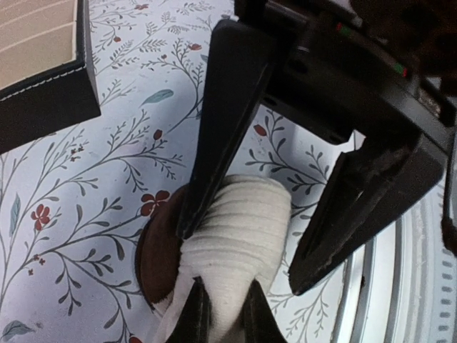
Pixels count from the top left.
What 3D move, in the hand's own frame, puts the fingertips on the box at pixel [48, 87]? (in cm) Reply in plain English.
10.5 centimeters to the left, 8.2 centimeters up and 5.8 centimeters forward to get there.
